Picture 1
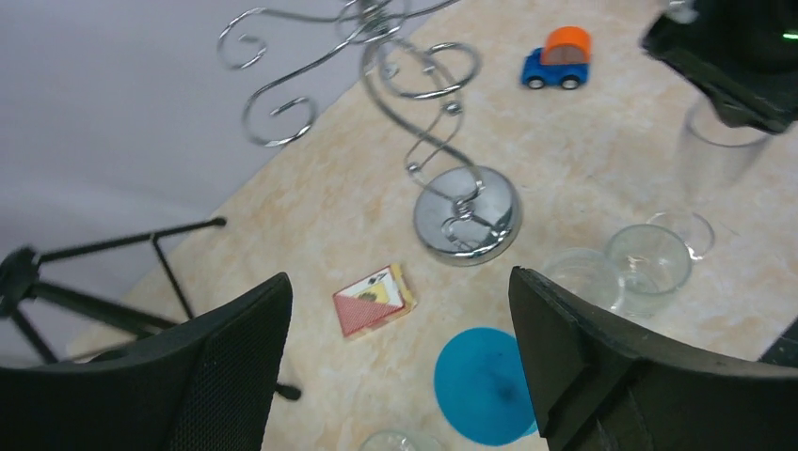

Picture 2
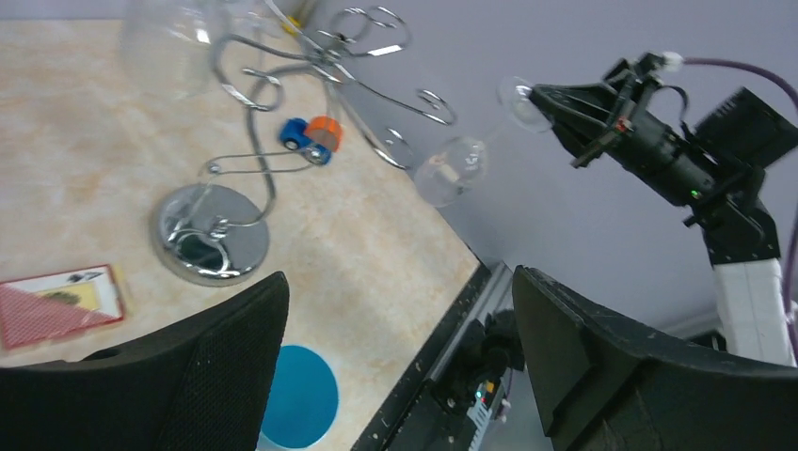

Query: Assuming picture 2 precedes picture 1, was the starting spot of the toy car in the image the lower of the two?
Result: yes
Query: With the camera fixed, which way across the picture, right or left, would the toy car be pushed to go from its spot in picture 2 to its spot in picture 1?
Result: right
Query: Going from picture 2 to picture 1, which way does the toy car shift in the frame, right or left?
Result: right
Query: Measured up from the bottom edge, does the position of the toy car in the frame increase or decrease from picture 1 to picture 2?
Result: decrease
